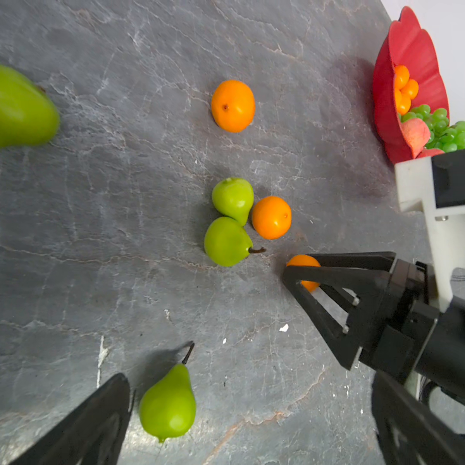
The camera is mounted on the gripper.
> Find the true width of the smooth round orange at <232, 105>. In mm, please. Format: JSON
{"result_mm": 32}
